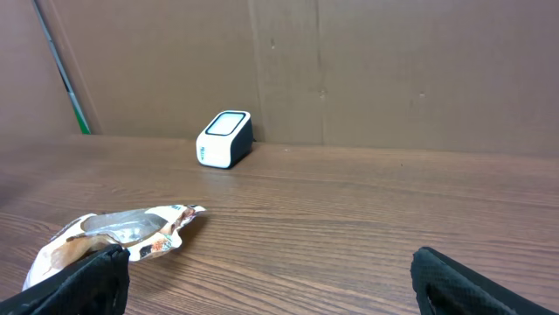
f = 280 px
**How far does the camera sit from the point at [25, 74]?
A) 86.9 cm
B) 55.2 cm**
A

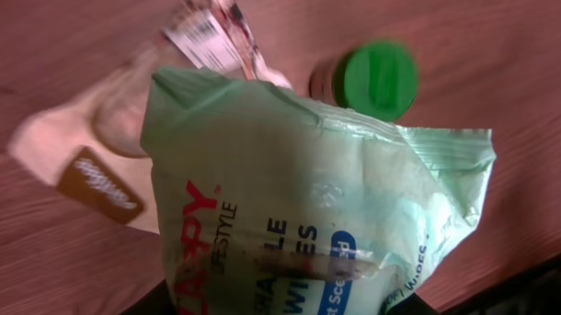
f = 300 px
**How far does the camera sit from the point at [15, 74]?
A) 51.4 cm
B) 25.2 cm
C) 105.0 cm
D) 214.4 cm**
B

